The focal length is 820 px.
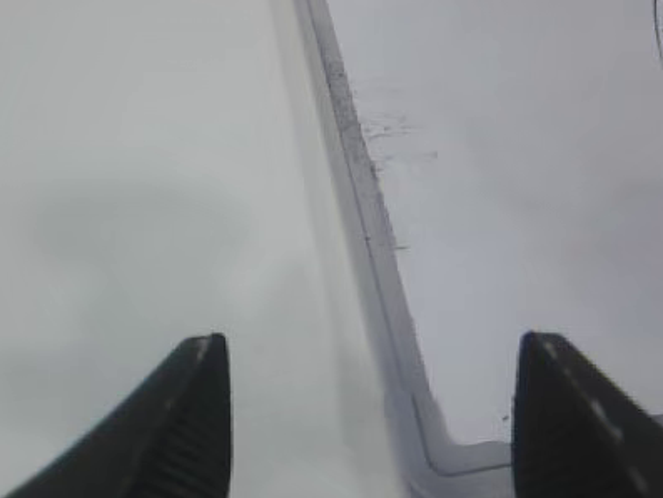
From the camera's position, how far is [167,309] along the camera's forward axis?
0.366m

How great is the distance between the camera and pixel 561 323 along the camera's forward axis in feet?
1.128

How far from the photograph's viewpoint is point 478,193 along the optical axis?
1.260ft

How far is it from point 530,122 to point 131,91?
214mm

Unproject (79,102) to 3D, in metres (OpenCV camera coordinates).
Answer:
(-0.136, -0.079, 0.444)

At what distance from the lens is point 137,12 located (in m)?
0.485

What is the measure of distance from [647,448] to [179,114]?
37.7 cm

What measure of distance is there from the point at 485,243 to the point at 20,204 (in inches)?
8.81

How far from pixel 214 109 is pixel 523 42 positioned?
0.564 ft

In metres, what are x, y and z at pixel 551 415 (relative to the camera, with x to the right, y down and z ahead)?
(0.027, 0.020, 0.101)

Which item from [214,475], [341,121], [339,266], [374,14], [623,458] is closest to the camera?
[623,458]

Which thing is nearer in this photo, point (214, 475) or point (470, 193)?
point (214, 475)

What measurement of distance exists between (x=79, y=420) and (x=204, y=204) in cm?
11.4

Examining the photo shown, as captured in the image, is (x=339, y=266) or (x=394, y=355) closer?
(x=394, y=355)

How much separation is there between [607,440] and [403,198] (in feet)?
0.984

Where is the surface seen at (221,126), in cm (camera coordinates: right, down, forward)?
(-5.8, -6.4, 42.8)

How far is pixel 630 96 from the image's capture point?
1.356ft

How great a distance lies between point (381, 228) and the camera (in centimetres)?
37.6

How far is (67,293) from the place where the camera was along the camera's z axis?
375 millimetres

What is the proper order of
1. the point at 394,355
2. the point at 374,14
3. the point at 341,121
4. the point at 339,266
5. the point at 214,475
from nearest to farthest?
the point at 214,475, the point at 394,355, the point at 339,266, the point at 341,121, the point at 374,14

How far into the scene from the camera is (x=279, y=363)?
13.71 inches

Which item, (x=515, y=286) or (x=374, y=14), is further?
(x=374, y=14)

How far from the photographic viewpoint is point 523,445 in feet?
0.376
